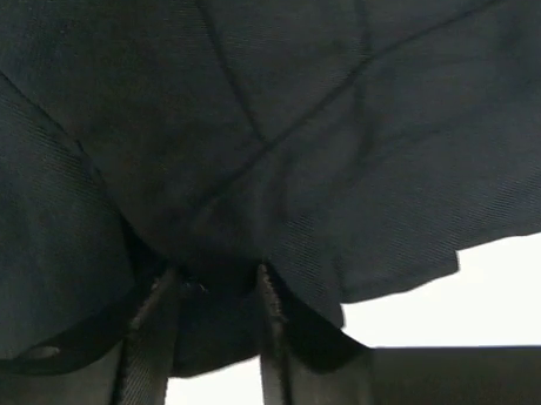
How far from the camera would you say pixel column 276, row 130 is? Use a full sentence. The distance between the lens and pixel column 276, row 130 is 5 inches.
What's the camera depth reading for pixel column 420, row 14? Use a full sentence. The distance between the lens and pixel column 420, row 14 is 5 inches.
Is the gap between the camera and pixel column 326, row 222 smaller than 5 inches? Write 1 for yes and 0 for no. 0
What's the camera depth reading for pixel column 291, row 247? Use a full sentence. The depth of pixel column 291, row 247 is 6 inches.
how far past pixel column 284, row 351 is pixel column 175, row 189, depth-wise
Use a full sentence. Taking pixel column 284, row 351 as the reference, pixel column 175, row 189 is farther away by 2 inches.
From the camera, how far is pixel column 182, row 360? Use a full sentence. Pixel column 182, row 360 has a depth from the camera of 6 inches.
